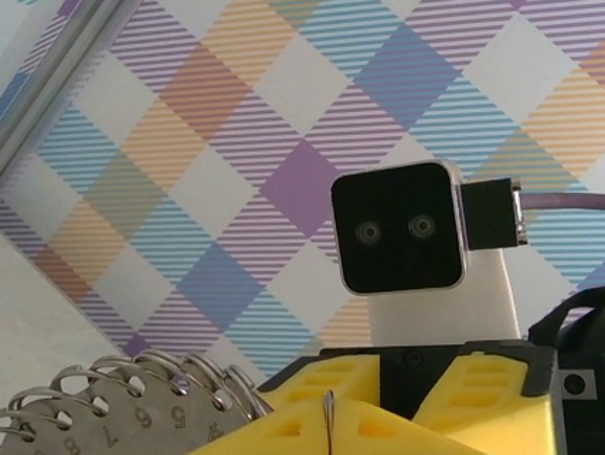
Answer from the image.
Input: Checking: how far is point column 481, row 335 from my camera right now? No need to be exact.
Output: Point column 481, row 335 sits about 18 cm away.
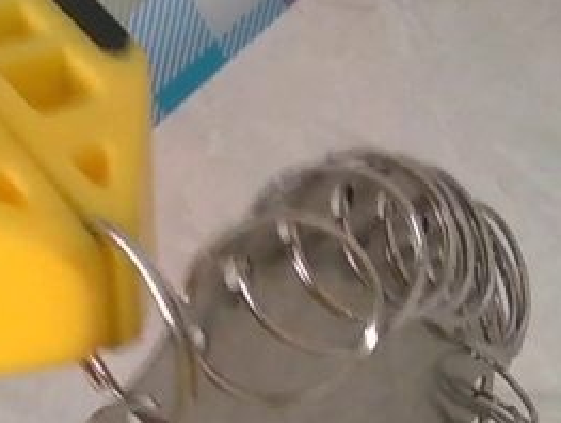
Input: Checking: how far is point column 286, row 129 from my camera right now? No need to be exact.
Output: Point column 286, row 129 sits about 73 cm away.
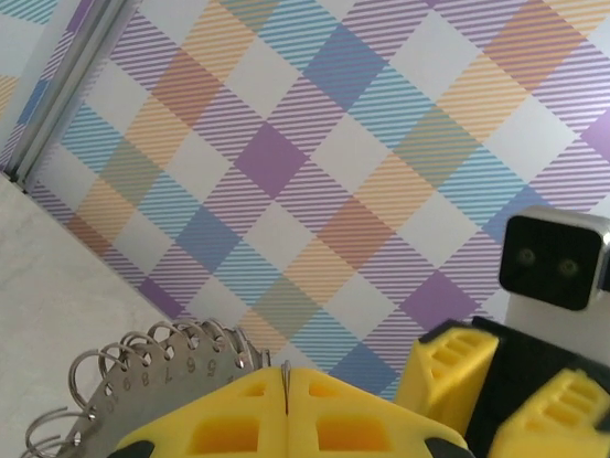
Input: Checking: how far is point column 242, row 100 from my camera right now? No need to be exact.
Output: Point column 242, row 100 sits about 67 cm away.
